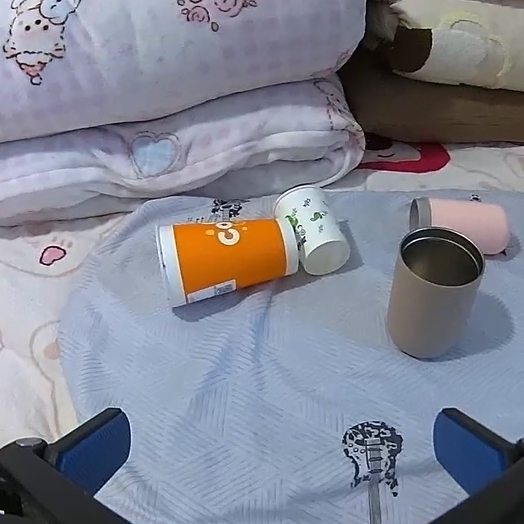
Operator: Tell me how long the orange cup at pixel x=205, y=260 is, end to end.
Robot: Approximately 5.3 inches.
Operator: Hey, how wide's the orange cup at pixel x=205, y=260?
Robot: Approximately 2.6 inches.
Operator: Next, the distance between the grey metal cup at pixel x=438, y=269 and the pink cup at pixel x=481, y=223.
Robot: Approximately 5.2 inches.
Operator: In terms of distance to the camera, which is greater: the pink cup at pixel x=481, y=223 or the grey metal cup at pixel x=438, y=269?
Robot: The pink cup.
